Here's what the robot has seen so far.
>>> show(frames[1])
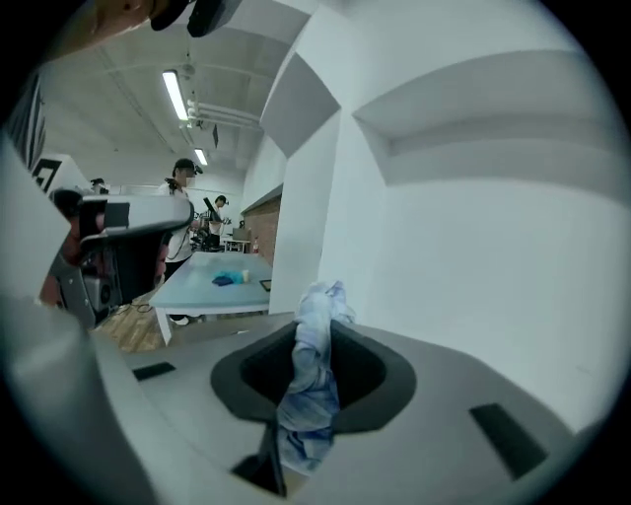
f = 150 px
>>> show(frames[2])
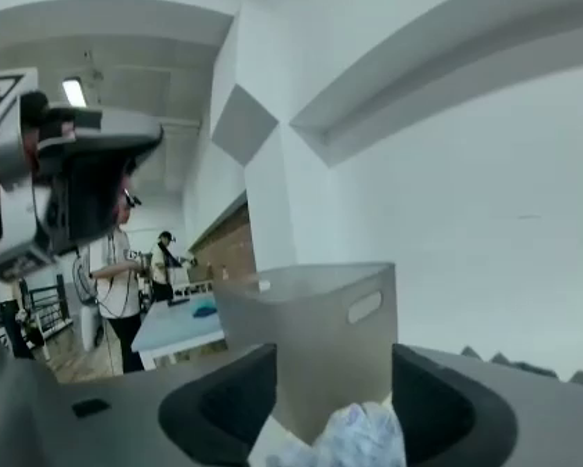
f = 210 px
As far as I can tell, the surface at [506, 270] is 301 mm from the camera.
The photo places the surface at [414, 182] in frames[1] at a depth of 208 mm.
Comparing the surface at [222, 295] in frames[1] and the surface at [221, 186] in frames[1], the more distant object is the surface at [221, 186] in frames[1].
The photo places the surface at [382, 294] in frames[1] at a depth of 267 mm.
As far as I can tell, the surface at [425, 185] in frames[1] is 193 mm from the camera.
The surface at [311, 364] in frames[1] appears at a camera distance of 79 mm.
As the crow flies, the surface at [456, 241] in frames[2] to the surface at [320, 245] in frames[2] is 410 mm.
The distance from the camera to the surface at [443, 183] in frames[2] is 417 mm.
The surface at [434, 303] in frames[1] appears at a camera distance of 184 mm.
